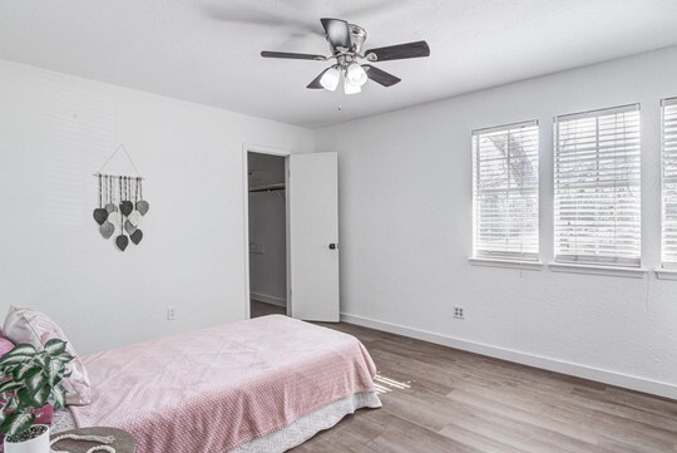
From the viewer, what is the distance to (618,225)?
113 inches

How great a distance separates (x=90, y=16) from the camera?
2287 mm

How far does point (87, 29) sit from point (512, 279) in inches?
149

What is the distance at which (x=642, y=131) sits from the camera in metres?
2.72

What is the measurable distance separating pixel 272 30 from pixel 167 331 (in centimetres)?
294

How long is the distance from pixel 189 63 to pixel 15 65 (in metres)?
1.33

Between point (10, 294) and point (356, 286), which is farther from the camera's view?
point (356, 286)

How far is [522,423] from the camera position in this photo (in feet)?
7.86

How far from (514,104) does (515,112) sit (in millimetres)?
71

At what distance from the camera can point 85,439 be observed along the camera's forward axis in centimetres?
137

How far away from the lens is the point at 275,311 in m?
5.54

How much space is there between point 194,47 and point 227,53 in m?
0.22

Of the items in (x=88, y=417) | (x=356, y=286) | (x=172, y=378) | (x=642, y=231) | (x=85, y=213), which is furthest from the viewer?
(x=356, y=286)

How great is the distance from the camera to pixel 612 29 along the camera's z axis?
7.76 ft

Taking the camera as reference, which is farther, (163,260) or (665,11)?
(163,260)

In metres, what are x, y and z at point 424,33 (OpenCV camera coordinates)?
(0.57, -1.27, 2.43)

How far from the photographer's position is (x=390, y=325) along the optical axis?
172 inches

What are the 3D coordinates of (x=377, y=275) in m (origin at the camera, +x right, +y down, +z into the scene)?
(0.48, 0.59, 4.52)

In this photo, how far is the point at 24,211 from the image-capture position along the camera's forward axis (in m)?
3.02

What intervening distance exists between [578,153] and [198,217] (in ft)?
11.9

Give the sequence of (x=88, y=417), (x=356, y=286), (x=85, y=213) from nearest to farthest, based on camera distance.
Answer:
(x=88, y=417)
(x=85, y=213)
(x=356, y=286)

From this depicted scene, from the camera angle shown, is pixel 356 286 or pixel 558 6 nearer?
pixel 558 6

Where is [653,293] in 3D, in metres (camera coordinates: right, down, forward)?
(2.33, 0.49, 2.70)
